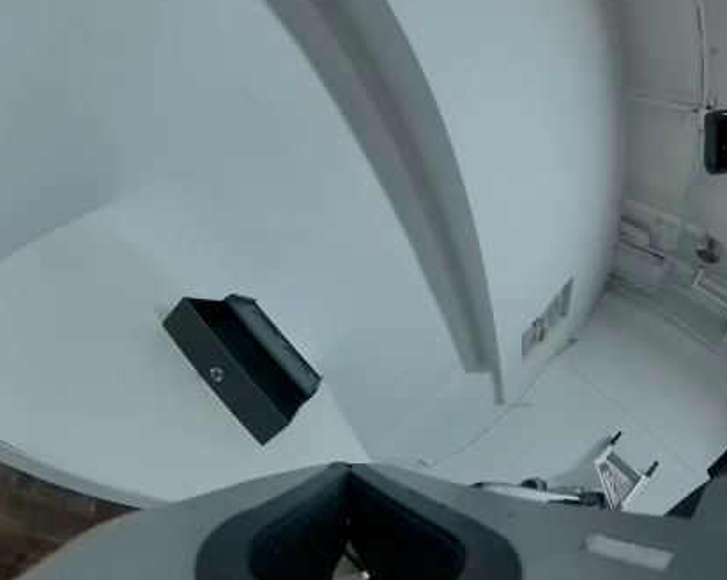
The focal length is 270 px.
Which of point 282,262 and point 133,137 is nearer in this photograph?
point 133,137

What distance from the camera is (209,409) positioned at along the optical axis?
0.287 meters

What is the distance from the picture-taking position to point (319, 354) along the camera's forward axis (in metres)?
0.889

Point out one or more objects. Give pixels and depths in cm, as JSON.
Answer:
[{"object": "small knob", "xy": [218, 372], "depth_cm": 32.2}]

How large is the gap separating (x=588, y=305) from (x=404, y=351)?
5.581 feet

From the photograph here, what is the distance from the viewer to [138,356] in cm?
24.6

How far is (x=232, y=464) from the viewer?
246 mm

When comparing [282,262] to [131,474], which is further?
[282,262]

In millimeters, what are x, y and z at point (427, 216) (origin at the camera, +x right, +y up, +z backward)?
(210, 245, -883)

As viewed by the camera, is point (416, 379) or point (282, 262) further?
point (416, 379)

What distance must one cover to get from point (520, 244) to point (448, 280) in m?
0.307

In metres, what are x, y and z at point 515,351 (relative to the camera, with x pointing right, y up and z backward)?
(0.851, -0.314, -1.366)

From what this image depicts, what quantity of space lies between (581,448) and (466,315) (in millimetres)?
1375

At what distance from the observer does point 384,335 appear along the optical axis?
1003 millimetres

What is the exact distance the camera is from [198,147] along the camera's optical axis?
51.0cm

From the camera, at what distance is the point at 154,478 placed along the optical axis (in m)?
0.154

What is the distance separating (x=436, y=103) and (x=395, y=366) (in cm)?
93.8

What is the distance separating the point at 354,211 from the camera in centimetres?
75.6
